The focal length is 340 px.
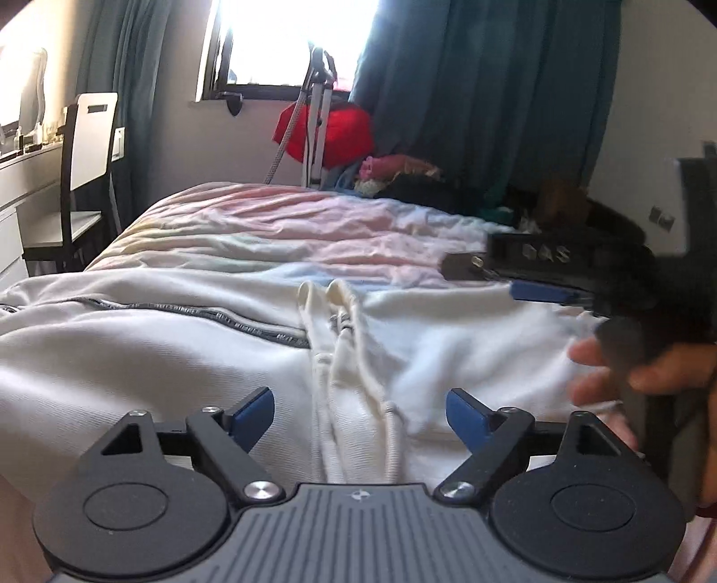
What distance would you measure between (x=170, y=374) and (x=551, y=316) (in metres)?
0.379

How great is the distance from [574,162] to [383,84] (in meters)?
1.344

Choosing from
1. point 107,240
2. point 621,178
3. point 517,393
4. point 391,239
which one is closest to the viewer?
point 517,393

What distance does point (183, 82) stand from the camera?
128.6 centimetres

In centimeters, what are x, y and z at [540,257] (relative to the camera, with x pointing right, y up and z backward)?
(8.9, 2.8, -15.0)

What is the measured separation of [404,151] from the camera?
1553mm

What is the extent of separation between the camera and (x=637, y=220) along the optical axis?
56.67 inches

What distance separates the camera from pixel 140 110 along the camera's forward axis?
4.082 ft

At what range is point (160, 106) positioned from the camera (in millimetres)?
1323

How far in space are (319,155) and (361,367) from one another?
4.069ft

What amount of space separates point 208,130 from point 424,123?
1.134 metres

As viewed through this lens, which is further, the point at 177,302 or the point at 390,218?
the point at 390,218

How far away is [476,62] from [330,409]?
6.060 feet

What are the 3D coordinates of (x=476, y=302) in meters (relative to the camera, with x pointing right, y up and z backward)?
(0.125, 0.011, -0.356)

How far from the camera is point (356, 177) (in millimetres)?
1465

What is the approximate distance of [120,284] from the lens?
0.831 feet

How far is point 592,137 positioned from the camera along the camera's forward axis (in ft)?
5.292

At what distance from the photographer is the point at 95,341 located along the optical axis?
6.69 inches

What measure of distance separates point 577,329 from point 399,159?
1323 millimetres

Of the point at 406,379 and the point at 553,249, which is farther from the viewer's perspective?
the point at 406,379

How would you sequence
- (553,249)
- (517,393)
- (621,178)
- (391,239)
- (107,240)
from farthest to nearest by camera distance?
(621,178) → (107,240) → (391,239) → (517,393) → (553,249)

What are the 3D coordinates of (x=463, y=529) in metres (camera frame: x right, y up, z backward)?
(0.018, -0.039, -0.049)

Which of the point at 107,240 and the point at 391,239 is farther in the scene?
the point at 107,240
